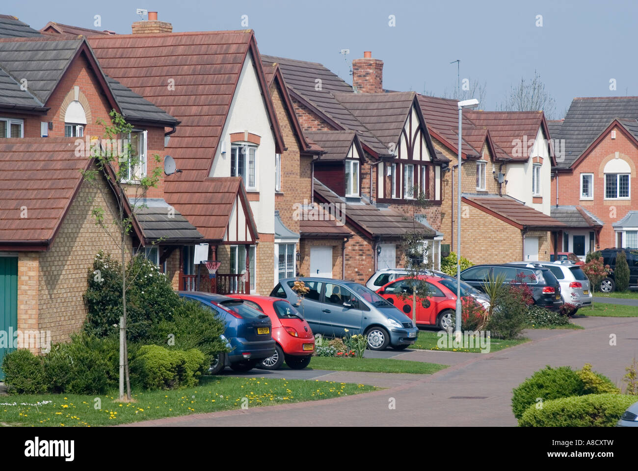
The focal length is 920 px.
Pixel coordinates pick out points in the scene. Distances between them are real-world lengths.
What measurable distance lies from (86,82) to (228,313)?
8.28 meters

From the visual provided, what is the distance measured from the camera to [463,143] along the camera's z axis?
46750mm

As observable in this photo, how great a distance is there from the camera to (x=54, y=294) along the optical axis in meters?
16.4

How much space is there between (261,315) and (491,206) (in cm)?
2965

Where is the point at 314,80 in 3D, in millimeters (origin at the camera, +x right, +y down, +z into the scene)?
(-202, -7522, 44781)

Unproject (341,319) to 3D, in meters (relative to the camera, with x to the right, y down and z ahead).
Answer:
(0.60, 2.20, 24.20)

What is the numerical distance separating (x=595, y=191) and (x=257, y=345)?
43.1 m

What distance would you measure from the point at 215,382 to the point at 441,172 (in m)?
28.9

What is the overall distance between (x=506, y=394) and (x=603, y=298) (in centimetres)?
2814

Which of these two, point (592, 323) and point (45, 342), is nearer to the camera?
point (45, 342)

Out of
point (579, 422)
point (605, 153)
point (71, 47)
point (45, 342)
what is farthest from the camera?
point (605, 153)

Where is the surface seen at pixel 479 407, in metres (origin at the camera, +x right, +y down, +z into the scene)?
(2.69, 2.88, 15.47)

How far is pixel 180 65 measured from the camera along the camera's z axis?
92.6ft

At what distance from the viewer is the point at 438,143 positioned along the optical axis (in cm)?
4609

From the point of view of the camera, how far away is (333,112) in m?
41.4

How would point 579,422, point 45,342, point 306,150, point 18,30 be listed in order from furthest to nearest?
1. point 306,150
2. point 18,30
3. point 45,342
4. point 579,422

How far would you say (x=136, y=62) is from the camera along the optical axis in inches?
1129

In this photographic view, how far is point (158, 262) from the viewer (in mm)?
24469

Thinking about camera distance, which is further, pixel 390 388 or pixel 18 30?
pixel 18 30

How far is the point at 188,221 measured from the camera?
2567cm

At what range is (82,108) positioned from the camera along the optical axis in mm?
23078

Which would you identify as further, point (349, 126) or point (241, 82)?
point (349, 126)

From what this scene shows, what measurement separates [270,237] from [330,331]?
253 inches
